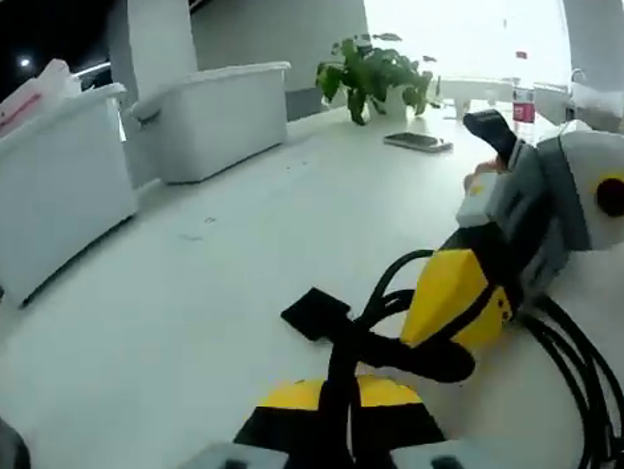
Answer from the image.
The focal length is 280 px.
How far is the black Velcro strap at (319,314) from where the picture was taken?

0.188 m

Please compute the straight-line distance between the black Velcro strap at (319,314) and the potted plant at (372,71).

0.814 m

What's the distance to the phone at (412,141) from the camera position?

0.521 m

